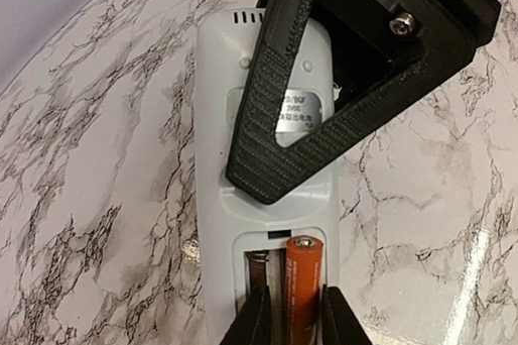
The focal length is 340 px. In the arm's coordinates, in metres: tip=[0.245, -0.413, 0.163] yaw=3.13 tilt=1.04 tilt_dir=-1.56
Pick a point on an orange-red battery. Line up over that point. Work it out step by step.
Orange-red battery: at (303, 290)
Spot straight below the gripper: (295, 301)
Error right in the picture ~ 0.003 m
Error up in the picture ~ 0.002 m
Picture right, in the arm's axes = (cos(yaw), sin(yaw)) = (cos(3.13), sin(3.13)) = (-1.000, 0.012)
Picture up, in the arm's axes = (-sin(yaw), cos(yaw)) = (-0.012, -1.000)
Move = error right * picture right + error up * picture up = 0.003 * (-1.000, 0.012) + 0.002 * (-0.012, -1.000) = (-0.003, -0.002) m
New position = tip + move = (0.245, -0.413) + (-0.003, -0.002) = (0.242, -0.415) m
Length of the move = sqrt((-0.003)**2 + (-0.002)**2) = 0.004 m
Lined up before moving (within 0.02 m)? 0.004 < 0.02, so yes
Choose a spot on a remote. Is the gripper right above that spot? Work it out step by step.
Remote: at (217, 180)
Spot straight below the gripper: (295, 301)
Error right in the picture ~ -0.020 m
Error up in the picture ~ 0.030 m
Picture right, in the arm's axes = (cos(yaw), sin(yaw)) = (cos(3.13), sin(3.13)) = (-1.000, 0.012)
Picture up, in the arm's axes = (-sin(yaw), cos(yaw)) = (-0.012, -1.000)
Move = error right * picture right + error up * picture up = -0.020 * (-1.000, 0.012) + 0.030 * (-0.012, -1.000) = (0.020, -0.030) m
New position = tip + move = (0.245, -0.413) + (0.020, -0.030) = (0.265, -0.443) m
Length of the move = sqrt(0.020**2 + (-0.030)**2) = 0.036 m
Lined up (within 0.02 m)? 0.036 >= 0.02, so no
